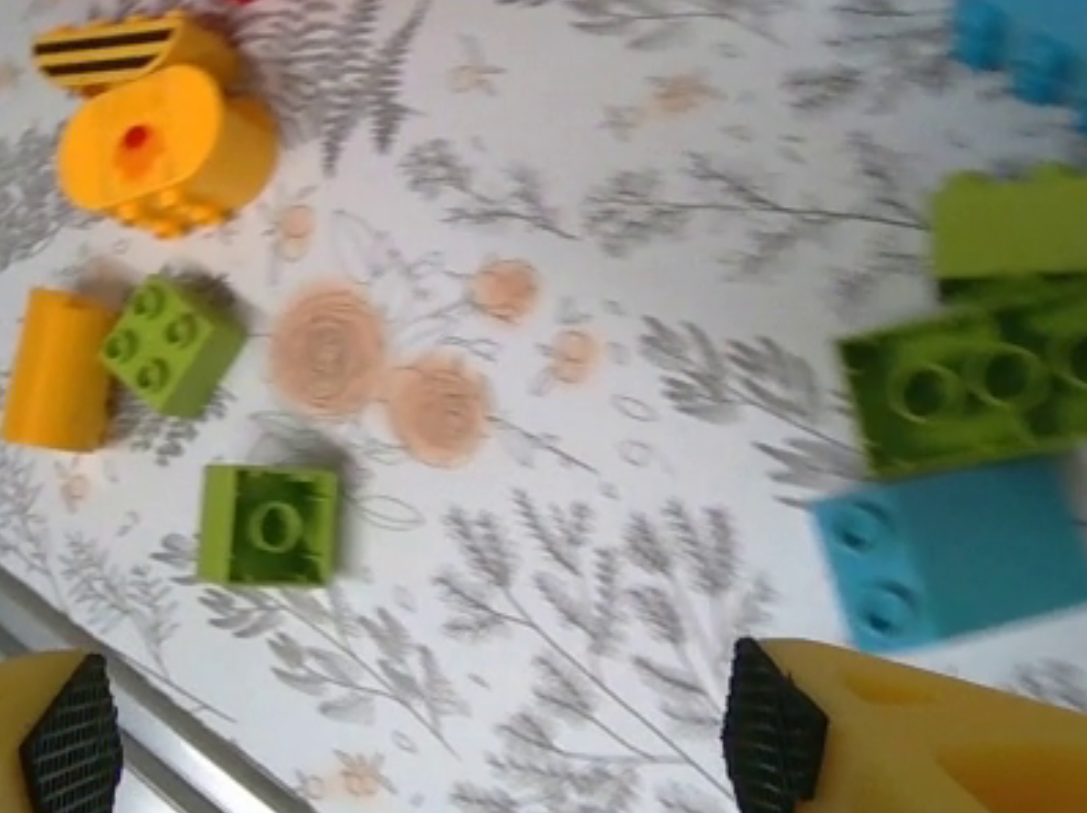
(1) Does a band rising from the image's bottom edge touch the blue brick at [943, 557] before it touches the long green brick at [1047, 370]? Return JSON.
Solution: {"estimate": "yes"}
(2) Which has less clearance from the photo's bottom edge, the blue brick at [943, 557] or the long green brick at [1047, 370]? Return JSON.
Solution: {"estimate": "the blue brick"}
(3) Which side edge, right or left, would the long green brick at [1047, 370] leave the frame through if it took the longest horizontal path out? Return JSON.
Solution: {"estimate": "left"}
